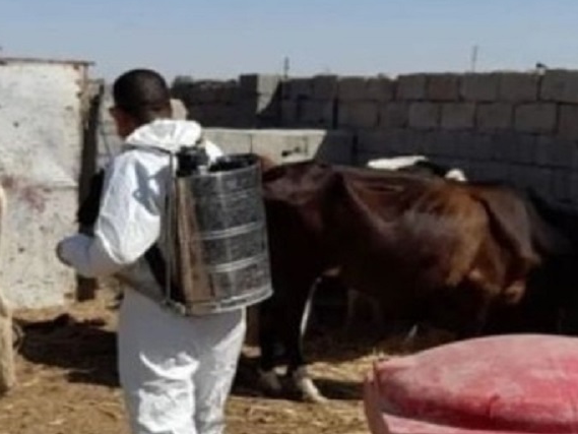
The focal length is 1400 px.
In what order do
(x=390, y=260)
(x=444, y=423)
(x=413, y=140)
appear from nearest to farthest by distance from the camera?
(x=444, y=423), (x=390, y=260), (x=413, y=140)

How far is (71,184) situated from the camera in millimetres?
10556

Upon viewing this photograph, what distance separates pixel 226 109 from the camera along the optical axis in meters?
14.7

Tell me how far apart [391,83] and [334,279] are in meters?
3.76

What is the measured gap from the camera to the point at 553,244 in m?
8.55

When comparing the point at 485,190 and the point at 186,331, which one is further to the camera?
the point at 485,190

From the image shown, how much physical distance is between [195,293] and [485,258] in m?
4.06

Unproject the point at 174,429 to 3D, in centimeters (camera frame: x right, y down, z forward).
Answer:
(-38, 71, 465)

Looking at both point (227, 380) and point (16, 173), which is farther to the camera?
point (16, 173)

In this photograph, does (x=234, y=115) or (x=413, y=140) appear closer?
(x=413, y=140)

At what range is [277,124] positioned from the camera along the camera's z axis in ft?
45.4

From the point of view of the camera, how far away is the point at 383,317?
987 centimetres

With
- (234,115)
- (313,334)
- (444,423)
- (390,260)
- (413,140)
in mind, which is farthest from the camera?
(234,115)

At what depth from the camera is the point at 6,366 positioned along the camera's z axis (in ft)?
25.7

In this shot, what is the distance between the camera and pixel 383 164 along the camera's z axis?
10.3 m

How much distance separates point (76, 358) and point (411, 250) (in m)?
2.29

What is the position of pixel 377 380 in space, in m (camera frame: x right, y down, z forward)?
(0.29, 0.54, 4.69)

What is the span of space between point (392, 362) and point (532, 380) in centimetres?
53

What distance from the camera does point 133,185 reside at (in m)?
4.60

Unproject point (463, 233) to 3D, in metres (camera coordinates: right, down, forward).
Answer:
(1.03, 0.10, 8.36)

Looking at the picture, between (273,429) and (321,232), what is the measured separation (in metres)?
1.40

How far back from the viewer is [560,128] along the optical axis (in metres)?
10.3

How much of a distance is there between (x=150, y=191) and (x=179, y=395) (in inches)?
27.3
